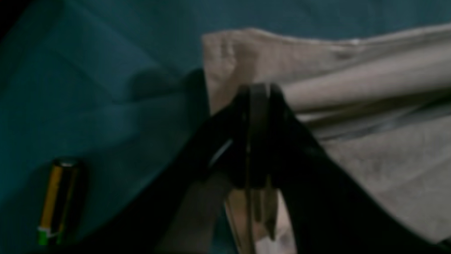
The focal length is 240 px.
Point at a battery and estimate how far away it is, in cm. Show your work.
Position in the image: (59, 201)
Endpoints: (53, 244), (74, 158)
Size in the image = √((74 − 53)² + (244 − 158)²) = 89 px
True size ≈ 5.3 cm
Depth = focal length × true size ÷ size in the image = 240 × 5.3 ÷ 89 = 14.3 cm
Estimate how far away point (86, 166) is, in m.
0.147
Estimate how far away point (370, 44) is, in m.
0.164
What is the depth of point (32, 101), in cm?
13.5
